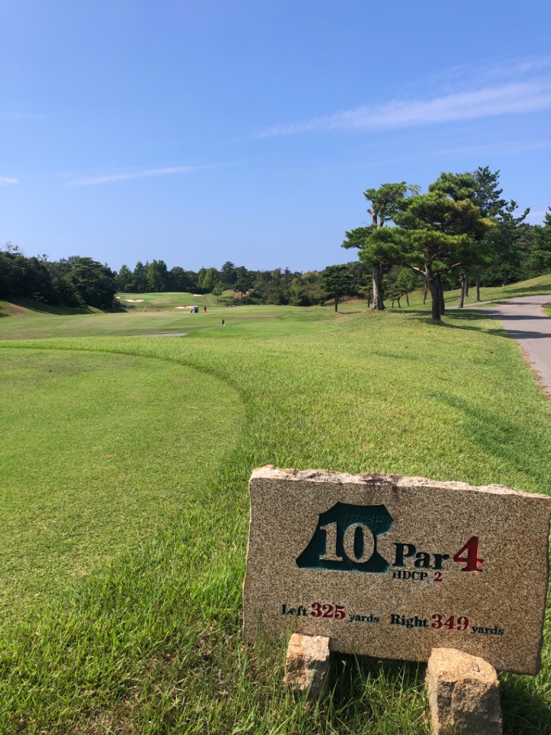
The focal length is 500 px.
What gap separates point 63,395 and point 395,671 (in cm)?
666

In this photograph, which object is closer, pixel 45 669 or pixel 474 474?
pixel 45 669

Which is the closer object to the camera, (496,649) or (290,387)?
(496,649)

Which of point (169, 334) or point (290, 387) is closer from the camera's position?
point (290, 387)

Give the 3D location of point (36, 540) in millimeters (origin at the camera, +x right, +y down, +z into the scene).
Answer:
(-1628, 1177, 3416)

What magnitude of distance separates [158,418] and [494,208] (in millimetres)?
56664

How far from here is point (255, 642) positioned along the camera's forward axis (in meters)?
2.50

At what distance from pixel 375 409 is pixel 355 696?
500 centimetres

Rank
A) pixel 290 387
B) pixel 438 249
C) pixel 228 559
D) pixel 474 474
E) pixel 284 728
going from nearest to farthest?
pixel 284 728
pixel 228 559
pixel 474 474
pixel 290 387
pixel 438 249

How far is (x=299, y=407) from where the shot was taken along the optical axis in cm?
715

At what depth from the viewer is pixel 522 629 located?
2.31 metres

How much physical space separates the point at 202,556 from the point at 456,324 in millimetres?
24175

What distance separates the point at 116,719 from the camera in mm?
2227

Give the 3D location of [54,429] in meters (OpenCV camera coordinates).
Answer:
(-2.65, 0.74, 5.99)

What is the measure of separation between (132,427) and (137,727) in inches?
162

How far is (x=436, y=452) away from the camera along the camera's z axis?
5652mm

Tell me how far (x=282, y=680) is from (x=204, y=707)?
0.38 m

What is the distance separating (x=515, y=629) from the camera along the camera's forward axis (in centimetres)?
232

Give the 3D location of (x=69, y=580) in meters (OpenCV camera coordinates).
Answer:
(-1.24, 1.27, 3.00)

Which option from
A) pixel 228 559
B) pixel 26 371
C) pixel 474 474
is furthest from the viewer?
pixel 26 371

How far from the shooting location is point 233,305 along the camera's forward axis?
7325 cm

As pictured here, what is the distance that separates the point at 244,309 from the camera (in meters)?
47.0

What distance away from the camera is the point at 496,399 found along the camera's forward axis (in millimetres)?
8883
